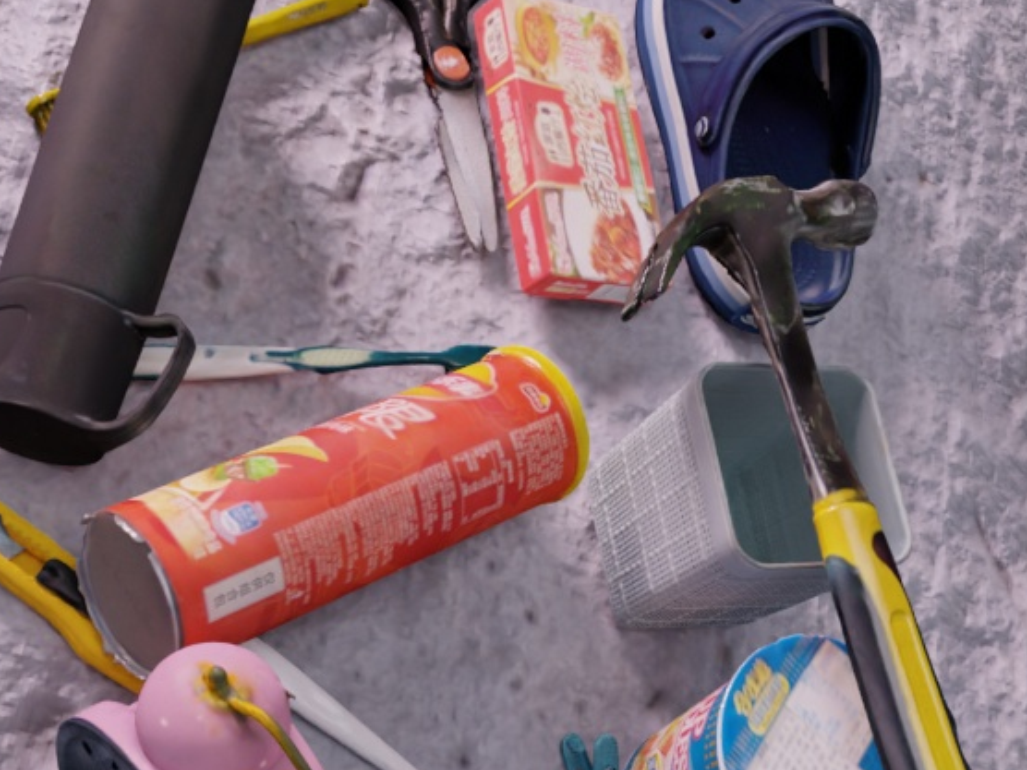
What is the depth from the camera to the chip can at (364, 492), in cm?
68.1
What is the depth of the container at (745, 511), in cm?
73.7
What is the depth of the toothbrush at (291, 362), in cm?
74.2
